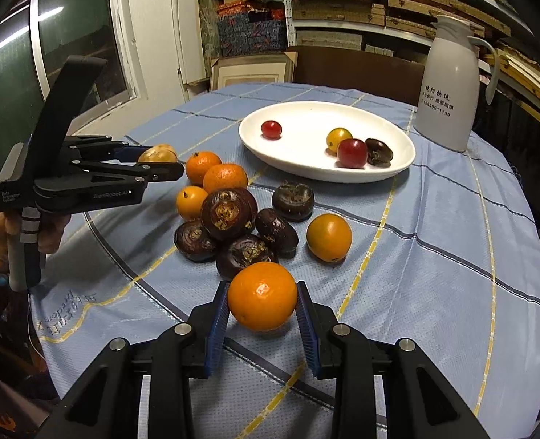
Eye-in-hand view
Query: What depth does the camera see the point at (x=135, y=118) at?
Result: 111.8 cm
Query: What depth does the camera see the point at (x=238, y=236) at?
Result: 17.2 cm
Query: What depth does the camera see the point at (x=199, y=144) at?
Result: 35.9 cm
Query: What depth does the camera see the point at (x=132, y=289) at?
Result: 16.3 cm
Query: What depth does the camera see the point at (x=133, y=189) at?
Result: 13.4 cm
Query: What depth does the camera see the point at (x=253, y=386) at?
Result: 11.1 cm
